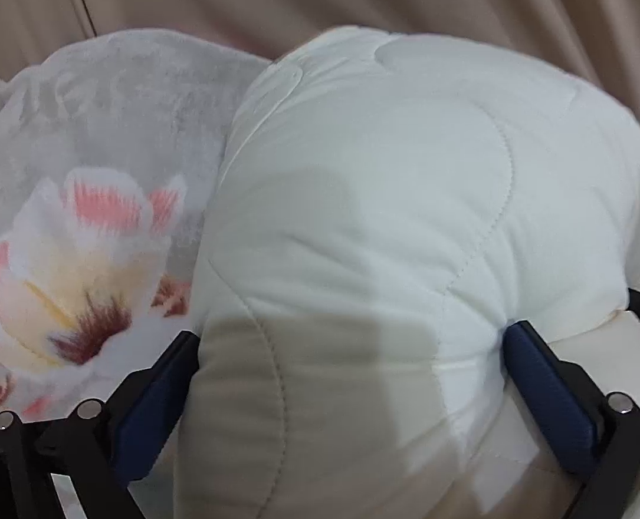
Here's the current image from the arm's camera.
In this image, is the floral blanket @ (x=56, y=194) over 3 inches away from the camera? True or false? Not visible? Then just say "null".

true

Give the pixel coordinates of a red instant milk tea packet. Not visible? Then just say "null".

null

